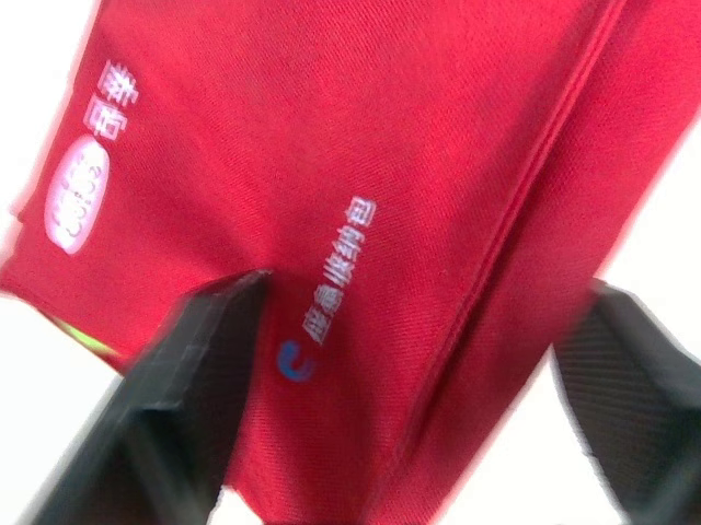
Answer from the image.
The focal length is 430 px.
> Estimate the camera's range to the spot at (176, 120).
10.8 centimetres
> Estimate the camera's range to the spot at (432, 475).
8.0 centimetres
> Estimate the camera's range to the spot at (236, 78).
9.9 centimetres
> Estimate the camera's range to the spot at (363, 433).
8.5 centimetres
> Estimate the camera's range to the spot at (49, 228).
12.6 centimetres
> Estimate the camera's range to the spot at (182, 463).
6.1 centimetres
